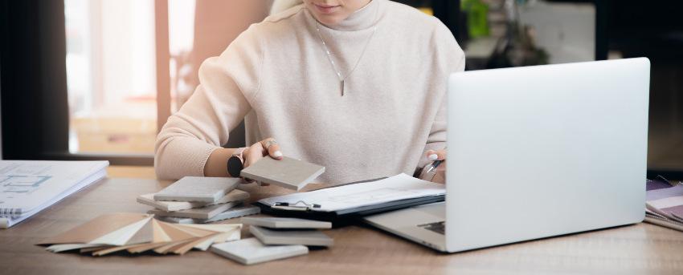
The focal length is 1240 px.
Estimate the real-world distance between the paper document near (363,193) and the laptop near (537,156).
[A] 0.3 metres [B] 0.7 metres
A
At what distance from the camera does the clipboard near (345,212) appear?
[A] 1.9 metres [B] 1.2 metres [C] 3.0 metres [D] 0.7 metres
A
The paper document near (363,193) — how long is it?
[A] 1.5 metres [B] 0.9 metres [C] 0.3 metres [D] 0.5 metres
C
